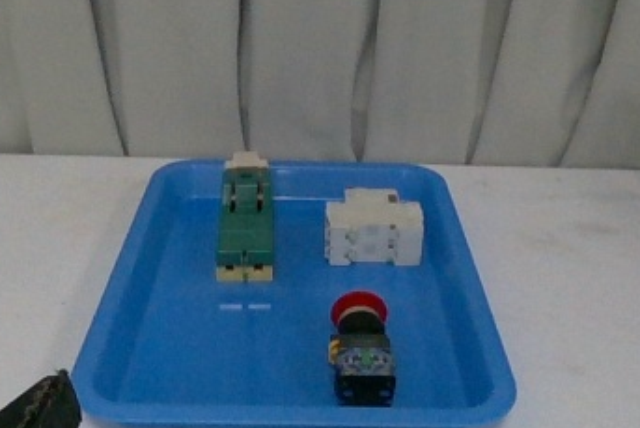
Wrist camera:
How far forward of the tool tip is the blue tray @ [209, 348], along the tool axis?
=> Approximately 32.0 cm.
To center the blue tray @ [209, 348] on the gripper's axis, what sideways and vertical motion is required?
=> Move 6.9 cm left and 25.6 cm down.
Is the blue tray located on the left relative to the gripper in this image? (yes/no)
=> yes
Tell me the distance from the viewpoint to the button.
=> I'd estimate 45.9 cm.
